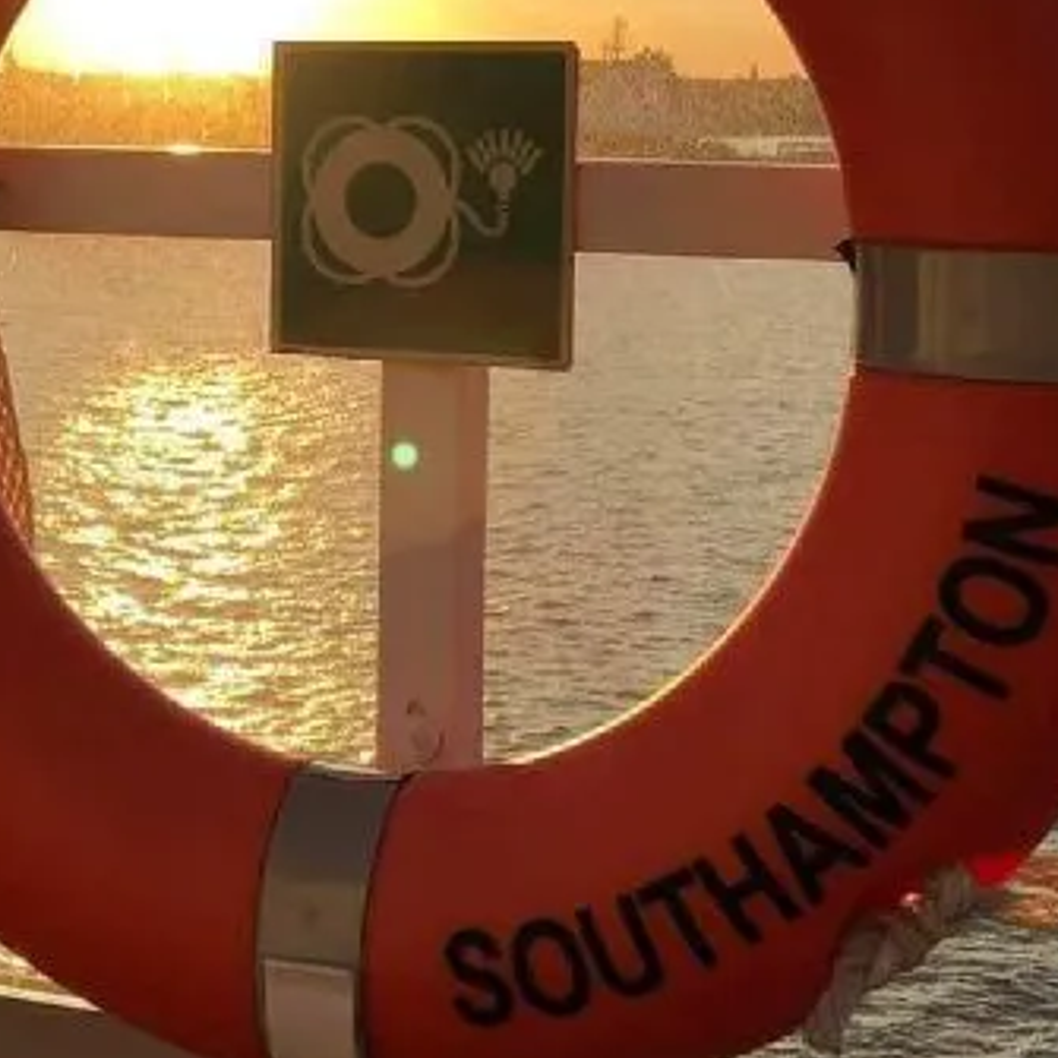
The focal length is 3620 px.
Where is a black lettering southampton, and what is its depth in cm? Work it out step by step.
Location: (825, 797)
Endpoints: (446, 949), (1043, 626)
Size in the image = sqrt((1043 - 446)^2 + (949 - 626)^2) = 679 px
Real size: about 30.6 cm
Distance = focal length * real size / size in the image = 3620 * 30.6 / 679 = 163.1 cm
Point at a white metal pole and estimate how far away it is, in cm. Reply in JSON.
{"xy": [427, 734], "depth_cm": 176.5}
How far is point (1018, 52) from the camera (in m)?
1.605
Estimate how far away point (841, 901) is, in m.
1.634
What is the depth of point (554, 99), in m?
1.716
